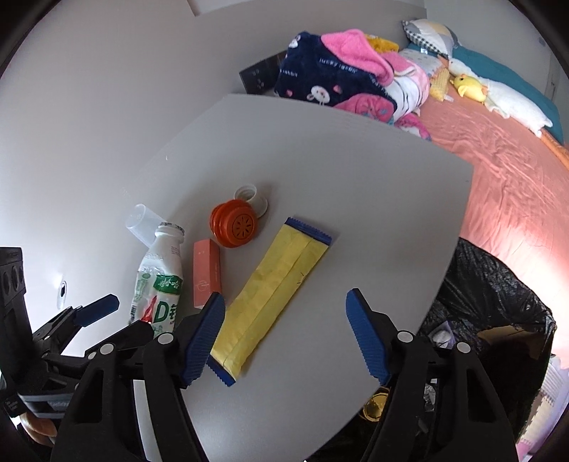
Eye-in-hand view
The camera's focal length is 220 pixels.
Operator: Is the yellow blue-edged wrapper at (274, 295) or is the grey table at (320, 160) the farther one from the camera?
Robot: the grey table
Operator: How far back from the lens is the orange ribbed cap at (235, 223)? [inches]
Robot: about 7.2in
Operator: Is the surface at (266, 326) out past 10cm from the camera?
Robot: yes
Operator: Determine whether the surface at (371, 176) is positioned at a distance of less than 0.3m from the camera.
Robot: yes
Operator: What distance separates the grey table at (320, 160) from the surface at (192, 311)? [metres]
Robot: about 0.214m
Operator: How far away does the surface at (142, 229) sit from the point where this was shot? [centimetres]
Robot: about 19.4cm
